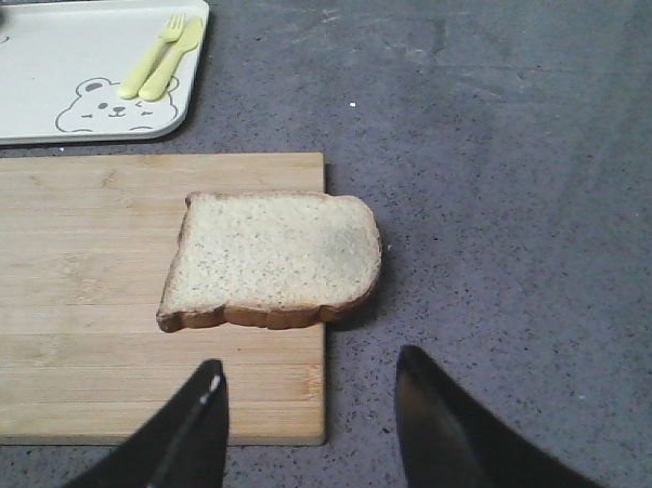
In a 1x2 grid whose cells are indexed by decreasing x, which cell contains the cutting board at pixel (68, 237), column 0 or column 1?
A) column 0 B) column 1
B

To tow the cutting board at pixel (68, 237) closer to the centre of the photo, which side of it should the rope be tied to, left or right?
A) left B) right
B

